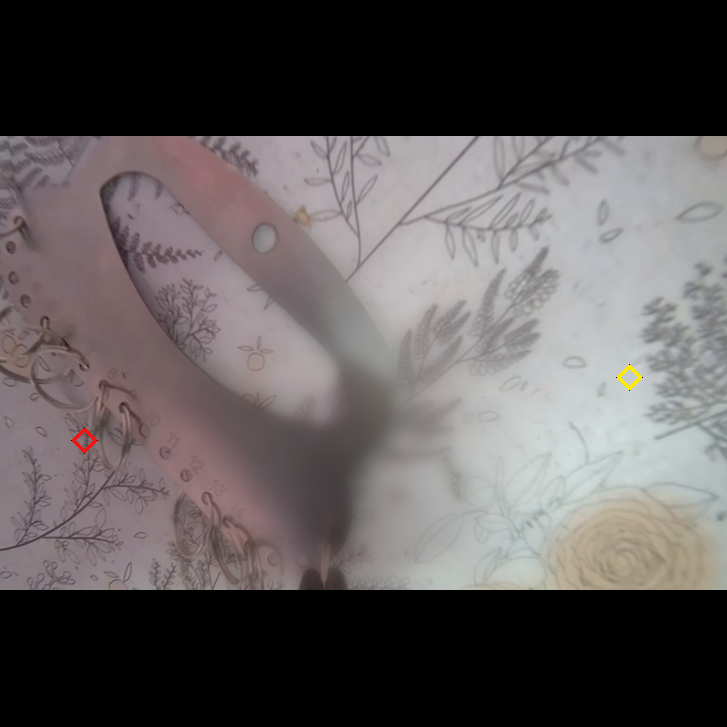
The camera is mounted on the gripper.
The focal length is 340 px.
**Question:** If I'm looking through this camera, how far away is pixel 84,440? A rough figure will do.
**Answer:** 12 cm.

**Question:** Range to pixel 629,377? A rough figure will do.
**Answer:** 10 cm.

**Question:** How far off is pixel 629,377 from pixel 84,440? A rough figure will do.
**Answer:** 18 cm.

